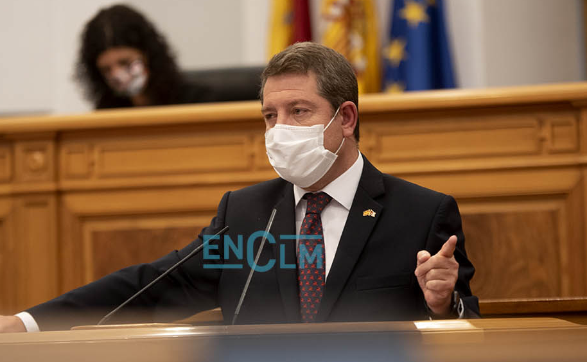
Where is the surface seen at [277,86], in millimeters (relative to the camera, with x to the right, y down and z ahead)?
(-35, -210, 3732)

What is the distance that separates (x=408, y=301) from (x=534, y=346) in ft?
6.51

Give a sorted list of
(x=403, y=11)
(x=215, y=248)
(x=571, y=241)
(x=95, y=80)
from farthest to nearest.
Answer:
(x=403, y=11), (x=95, y=80), (x=571, y=241), (x=215, y=248)

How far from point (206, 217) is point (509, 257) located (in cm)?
116

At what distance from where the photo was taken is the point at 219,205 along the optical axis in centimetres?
391

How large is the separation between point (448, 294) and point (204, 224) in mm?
3189

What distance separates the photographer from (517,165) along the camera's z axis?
19.3 ft

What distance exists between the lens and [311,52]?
3682 millimetres

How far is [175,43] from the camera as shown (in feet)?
38.0

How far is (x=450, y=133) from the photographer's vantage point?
6.06m

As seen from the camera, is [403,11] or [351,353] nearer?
[351,353]

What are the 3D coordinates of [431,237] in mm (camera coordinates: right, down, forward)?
(299, 121, 3611)

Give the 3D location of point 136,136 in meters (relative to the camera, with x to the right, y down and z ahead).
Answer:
(-0.60, -0.17, 6.42)

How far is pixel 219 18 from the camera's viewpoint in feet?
37.8

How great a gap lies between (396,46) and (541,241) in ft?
14.1

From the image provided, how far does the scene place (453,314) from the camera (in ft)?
10.3

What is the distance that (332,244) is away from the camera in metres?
3.66

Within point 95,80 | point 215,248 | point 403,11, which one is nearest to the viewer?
point 215,248

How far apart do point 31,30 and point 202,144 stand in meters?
5.63

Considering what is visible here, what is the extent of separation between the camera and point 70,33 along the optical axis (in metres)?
11.7

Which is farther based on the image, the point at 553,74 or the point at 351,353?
the point at 553,74

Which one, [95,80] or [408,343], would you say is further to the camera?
[95,80]

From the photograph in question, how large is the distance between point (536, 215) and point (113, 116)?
165 centimetres
